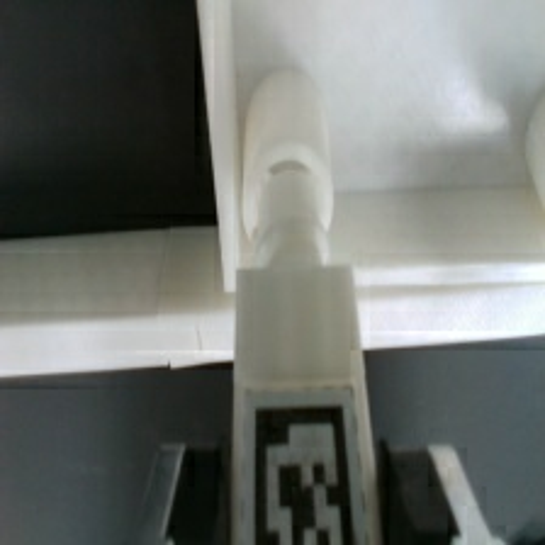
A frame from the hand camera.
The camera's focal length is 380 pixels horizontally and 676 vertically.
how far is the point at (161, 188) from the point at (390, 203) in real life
4.0 inches

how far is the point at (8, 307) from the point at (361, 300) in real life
6.1 inches

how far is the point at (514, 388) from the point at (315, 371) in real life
8.8 inches

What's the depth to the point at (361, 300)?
6.5 inches

